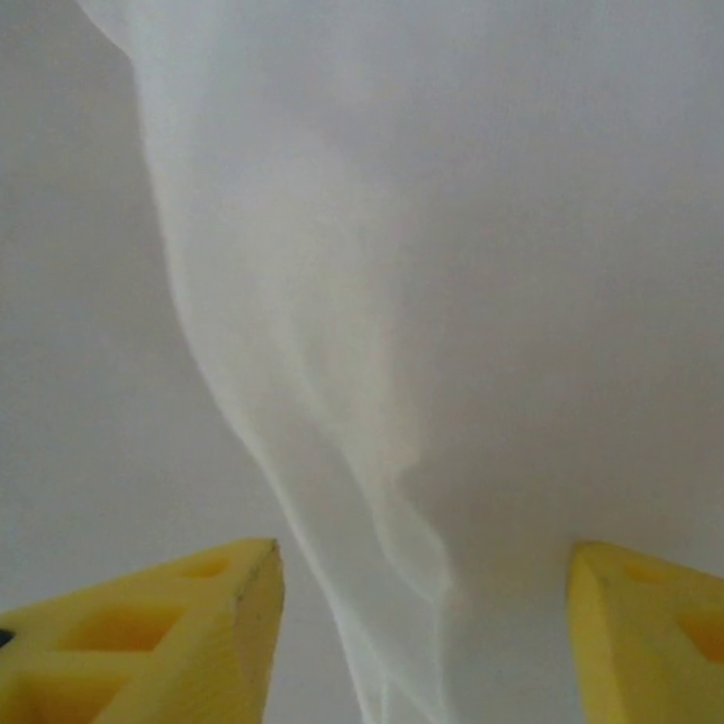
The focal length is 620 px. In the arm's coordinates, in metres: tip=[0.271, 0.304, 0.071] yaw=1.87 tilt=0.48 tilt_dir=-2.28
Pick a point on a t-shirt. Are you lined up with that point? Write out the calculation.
T-shirt: pixel (544, 286)
Going straight down, the gripper lands at: (476, 487)
Error right in the image ~ 0.014 m
Error up in the image ~ 0.044 m
Image right, in the arm's axes = (cos(yaw), sin(yaw)) = (cos(1.87), sin(1.87)) = (-0.295, 0.956)
Image up, in the arm's axes = (-sin(yaw), cos(yaw)) = (-0.956, -0.295)
Move = error right * image right + error up * image up = 0.014 * (-0.295, 0.956) + 0.044 * (-0.956, -0.295) = (-0.046, 0.000) m
Goal = tip + move = (0.271, 0.304) + (-0.046, 0.000) = (0.225, 0.304) m
Distance to move = sqrt((-0.046)**2 + 0.000**2) = 0.046 m
Lined up (within 0.02 m)? 0.046 >= 0.02, so no
